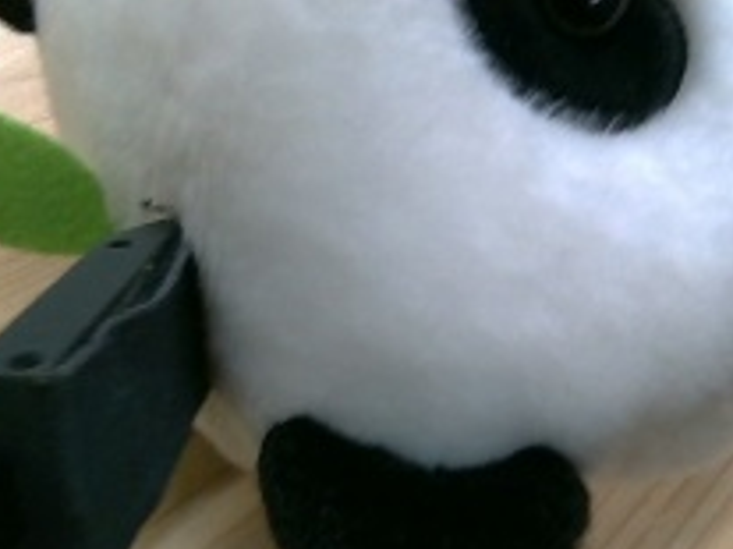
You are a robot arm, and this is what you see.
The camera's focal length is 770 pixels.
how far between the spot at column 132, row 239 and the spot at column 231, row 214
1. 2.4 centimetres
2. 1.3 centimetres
2
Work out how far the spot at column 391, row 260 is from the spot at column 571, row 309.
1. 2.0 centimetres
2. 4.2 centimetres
1
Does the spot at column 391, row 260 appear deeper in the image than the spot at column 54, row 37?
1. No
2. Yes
1
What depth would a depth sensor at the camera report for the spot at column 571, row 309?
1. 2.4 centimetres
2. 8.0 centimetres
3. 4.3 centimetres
2
